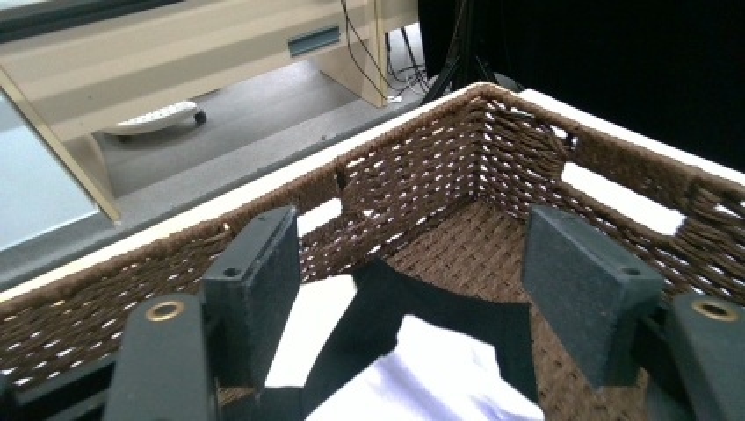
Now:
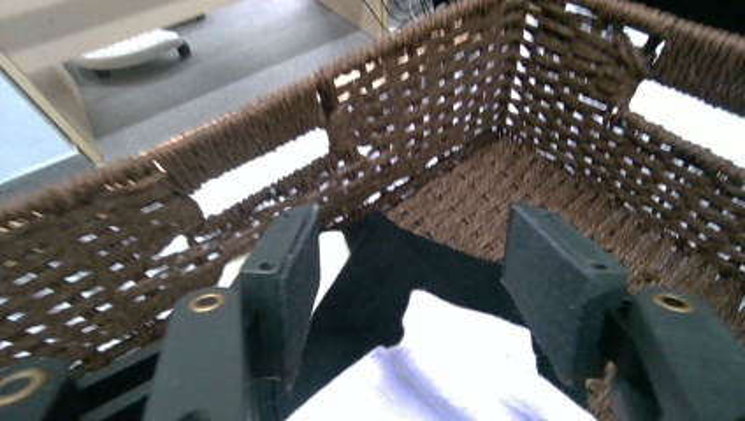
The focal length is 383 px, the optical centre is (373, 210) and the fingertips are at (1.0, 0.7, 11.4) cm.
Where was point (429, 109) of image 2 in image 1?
[416, 181]
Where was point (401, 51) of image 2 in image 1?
[394, 142]
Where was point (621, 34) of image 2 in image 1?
[549, 129]
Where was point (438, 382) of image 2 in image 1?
[426, 383]
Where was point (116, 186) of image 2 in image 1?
[198, 240]
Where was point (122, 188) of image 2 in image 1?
[201, 241]
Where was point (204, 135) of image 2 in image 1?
[257, 204]
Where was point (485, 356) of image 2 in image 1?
[459, 363]
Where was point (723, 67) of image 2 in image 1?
[611, 156]
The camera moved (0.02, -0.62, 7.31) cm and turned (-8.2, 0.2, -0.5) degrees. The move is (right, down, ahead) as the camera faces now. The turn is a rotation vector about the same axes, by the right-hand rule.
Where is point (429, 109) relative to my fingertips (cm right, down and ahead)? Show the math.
Same point in image 1: (416, 181)
Lens distortion: small
Without the rotation = (416, 181) rotated by (8.2, -0.2, 0.5) degrees = (416, 125)
Shift in y = 125 - 109 = 16 px
Pixels from centre = 125 - 210 = -85 px
Depth = (focal length * move down - pixels from centre * move ahead) / shift = (383 * (-0.62) - (-85) * 7.31) / 16 = (-237.46 - (-621.35)) / 16 = 383.89 / 16 = 24.0 cm
Right of the camera = (x - centre x) * depth / focal length = (429 - 373) * 24.0 / 383 = 3.5 cm
Down from the camera = (y - centre y) * depth / focal length = (109 - 210) * 24.0 / 383 = -6.3 cm
Offset = (right, down, depth) - fingertips = (3.5, -6.3, 24.0) - (1.0, 0.7, 11.4) = (2.5, -7.0, 12.6) cm
Between the fingers? no
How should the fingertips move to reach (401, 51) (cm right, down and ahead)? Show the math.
Same point in image 1: (394, 142)
Lens distortion: small
Without the rotation = (394, 142) rotated by (8.2, -0.2, 0.5) degrees = (394, 84)
Shift in y = 84 - 51 = 33 px
Pixels from centre = 84 - 210 = -126 px
Depth = (focal length * move down - pixels from centre * move ahead) / shift = (383 * (-0.62) - (-126) * 7.31) / 33 = (-237.46 - (-921.06)) / 33 = 683.6 / 33 = 20.7 cm
Right of the camera = (x - centre x) * depth / focal length = (401 - 373) * 20.7 / 383 = 1.5 cm
Down from the camera = (y - centre y) * depth / focal length = (51 - 210) * 20.7 / 383 = -8.6 cm
Offset = (right, down, depth) - fingertips = (1.5, -8.6, 20.7) - (1.0, 0.7, 11.4) = (0.5, -9.3, 9.3) cm
Between the fingers? no
